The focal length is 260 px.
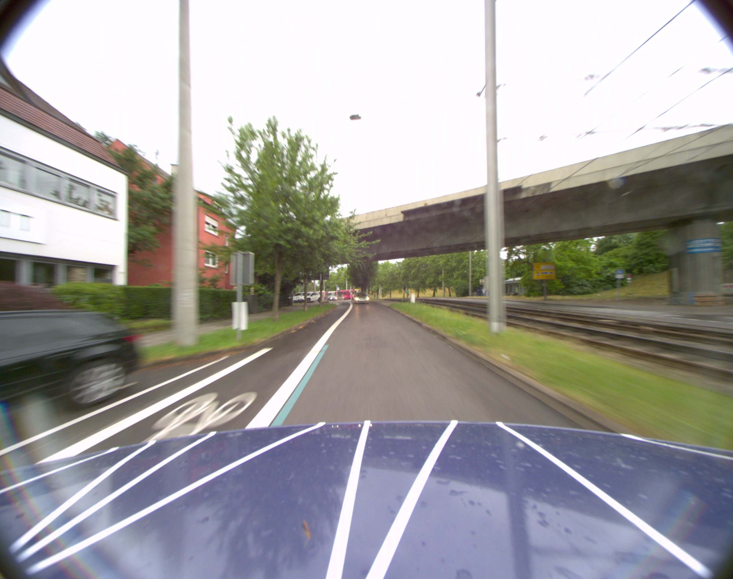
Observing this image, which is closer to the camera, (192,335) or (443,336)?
(192,335)

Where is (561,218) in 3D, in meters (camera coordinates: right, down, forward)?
(16.32, -6.23, 21.71)

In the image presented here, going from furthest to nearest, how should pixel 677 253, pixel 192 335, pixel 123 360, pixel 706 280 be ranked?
1. pixel 677 253
2. pixel 706 280
3. pixel 192 335
4. pixel 123 360

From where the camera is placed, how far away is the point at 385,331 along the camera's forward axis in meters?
10.7

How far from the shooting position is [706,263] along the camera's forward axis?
1828 cm

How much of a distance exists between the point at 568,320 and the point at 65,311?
20416 mm

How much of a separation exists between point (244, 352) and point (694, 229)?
30078mm

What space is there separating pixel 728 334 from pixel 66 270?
27.3 metres

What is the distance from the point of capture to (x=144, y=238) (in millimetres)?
14871

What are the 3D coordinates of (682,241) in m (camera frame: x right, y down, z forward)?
(23.48, -3.77, 19.22)

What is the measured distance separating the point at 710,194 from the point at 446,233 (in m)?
17.6

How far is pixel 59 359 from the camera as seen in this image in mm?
3401

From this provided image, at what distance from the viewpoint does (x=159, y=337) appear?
31.7 feet

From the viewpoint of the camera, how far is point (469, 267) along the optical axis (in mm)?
58268

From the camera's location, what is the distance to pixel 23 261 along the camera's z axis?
10101 millimetres

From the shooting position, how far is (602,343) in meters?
7.73

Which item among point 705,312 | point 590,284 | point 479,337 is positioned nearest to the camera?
point 479,337

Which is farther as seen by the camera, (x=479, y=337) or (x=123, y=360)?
(x=479, y=337)

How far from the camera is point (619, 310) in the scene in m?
19.9

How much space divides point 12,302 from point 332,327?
9368 millimetres

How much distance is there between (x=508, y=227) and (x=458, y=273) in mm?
35893

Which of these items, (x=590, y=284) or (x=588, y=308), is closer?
(x=588, y=308)

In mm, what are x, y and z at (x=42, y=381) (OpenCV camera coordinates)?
(-3956, 1080, 3130)
